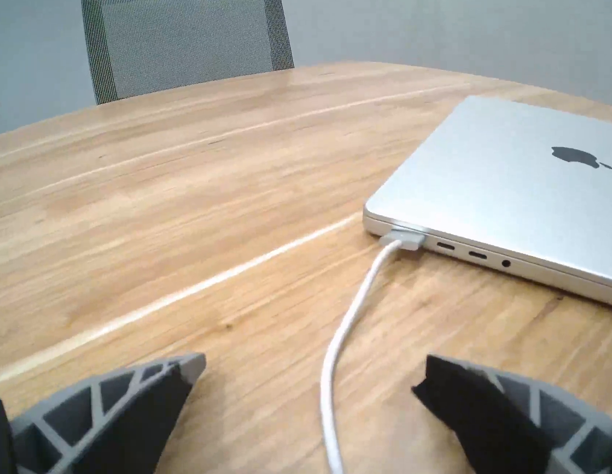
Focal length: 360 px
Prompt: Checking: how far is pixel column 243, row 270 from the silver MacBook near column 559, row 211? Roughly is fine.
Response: Looks like 0.17 metres.

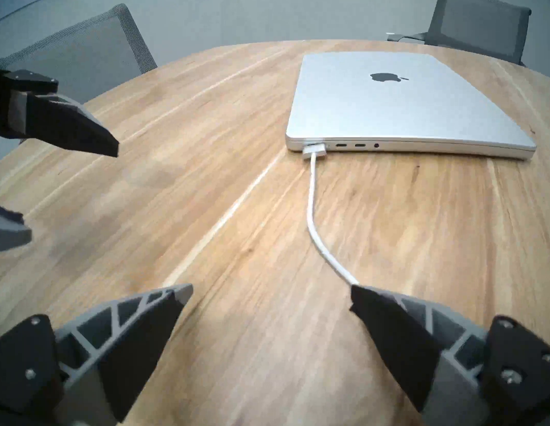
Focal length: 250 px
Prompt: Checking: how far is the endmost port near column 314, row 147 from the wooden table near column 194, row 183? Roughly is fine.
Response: Looks like 0.10 metres.

